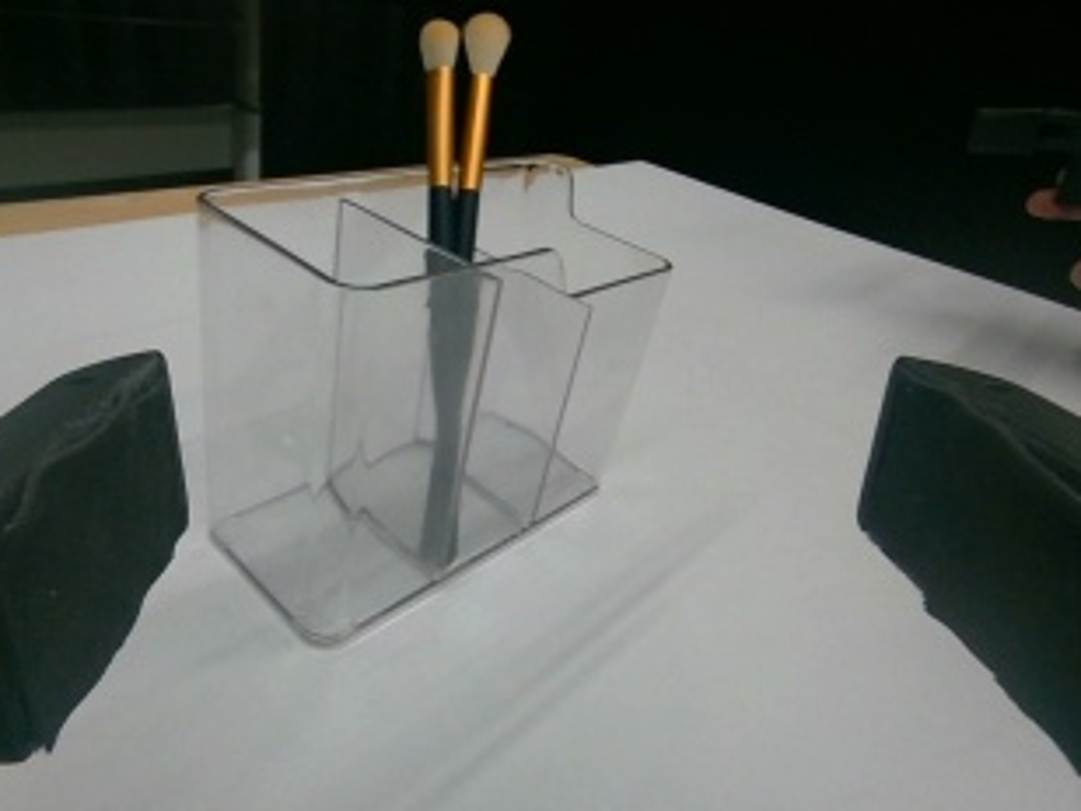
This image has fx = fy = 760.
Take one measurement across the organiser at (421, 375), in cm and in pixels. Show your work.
Actual size ≈ 12.9 cm
Edge pixels: (203, 409), (626, 392)
Size in the image = √((626 - 203)² + (409 - 392)²) = 423 px
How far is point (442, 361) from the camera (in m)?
0.171
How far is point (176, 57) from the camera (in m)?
1.920
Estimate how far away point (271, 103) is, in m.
2.319
